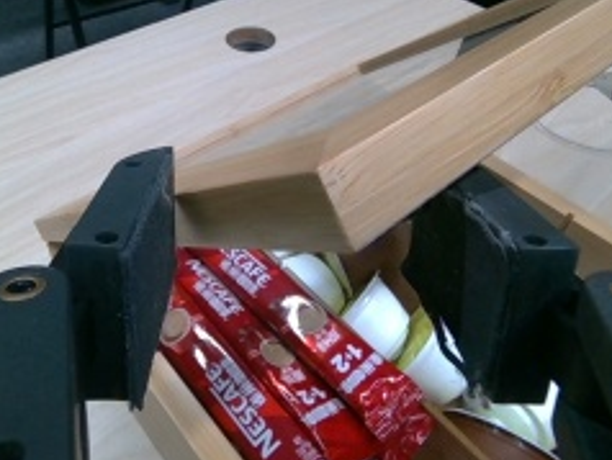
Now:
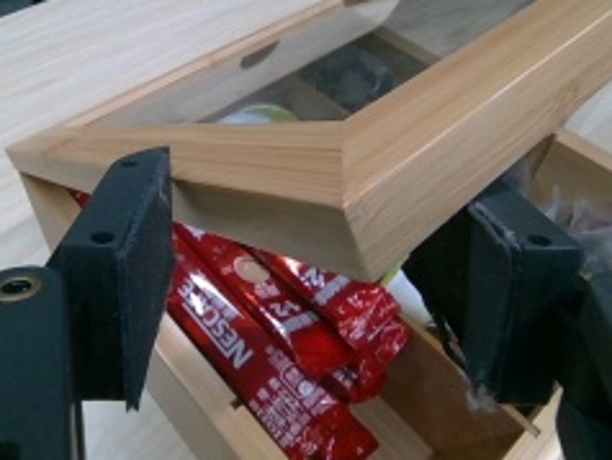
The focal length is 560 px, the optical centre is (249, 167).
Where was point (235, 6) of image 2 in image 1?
[252, 63]
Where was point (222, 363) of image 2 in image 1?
[250, 453]
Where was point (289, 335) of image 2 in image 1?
[316, 425]
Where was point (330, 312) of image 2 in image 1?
[356, 401]
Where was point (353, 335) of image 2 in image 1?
[379, 425]
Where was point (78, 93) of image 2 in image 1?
[98, 150]
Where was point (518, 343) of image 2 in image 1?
on the gripper
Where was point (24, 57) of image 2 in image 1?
[45, 112]
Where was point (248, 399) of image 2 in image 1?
out of view
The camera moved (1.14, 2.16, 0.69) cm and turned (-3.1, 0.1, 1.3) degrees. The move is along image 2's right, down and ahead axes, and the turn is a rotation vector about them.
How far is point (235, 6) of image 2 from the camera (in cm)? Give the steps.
Same point in image 1: (252, 63)
Lens distortion: small
Without the rotation = (252, 63) rotated by (3.1, -0.1, -1.3) degrees = (248, 31)
Shift in y = 31 - 6 = 25 px
Pixels from centre = 31 - 167 = -136 px
Depth = (focal length × move down - pixels from centre × move ahead) / shift = (560 × 2.16 - (-136) × 0.69) / 25 = (1209.6 - (-93.84)) / 25 = 1303.44 / 25 = 52.1 cm
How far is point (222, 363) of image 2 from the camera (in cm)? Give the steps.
Same point in image 1: (250, 453)
Lens distortion: small
Without the rotation = (250, 453) rotated by (3.1, -0.1, -1.3) degrees = (255, 416)
Shift in y = 416 - 363 = 53 px
Pixels from centre = 416 - 167 = 249 px
Depth = (focal length × move down - pixels from centre × move ahead) / shift = (560 × 2.16 - 249 × 0.69) / 53 = (1209.6 - 171.81) / 53 = 1037.79 / 53 = 19.6 cm
